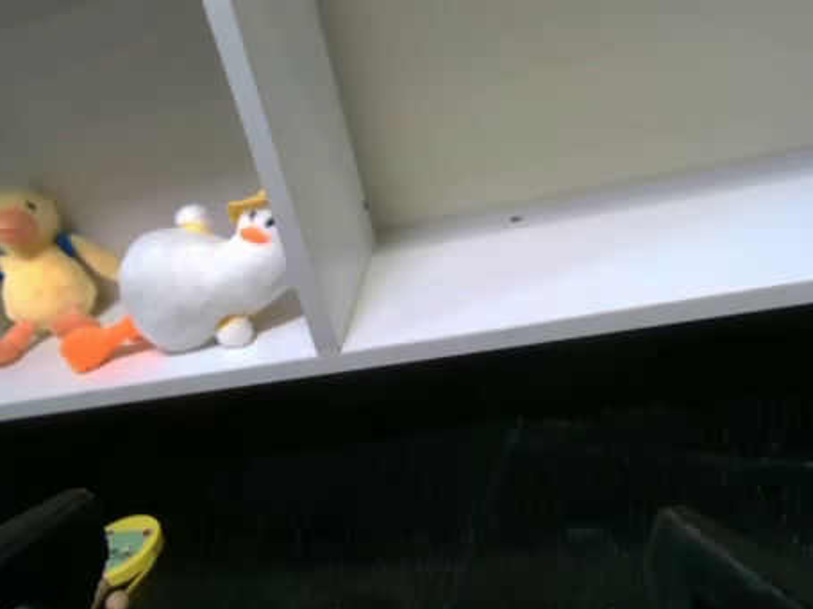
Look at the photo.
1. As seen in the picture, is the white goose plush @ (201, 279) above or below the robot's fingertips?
Above.
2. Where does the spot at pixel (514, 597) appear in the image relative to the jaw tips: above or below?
Below.
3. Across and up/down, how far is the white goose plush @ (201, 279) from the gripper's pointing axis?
Left: 4.4 inches / down: 2.5 inches.
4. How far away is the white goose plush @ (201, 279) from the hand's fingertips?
10.6 inches.
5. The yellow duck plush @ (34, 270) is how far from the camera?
17.2 inches.
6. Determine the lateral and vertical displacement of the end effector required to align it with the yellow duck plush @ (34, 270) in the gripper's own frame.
Left: 10.6 inches / down: 3.8 inches.
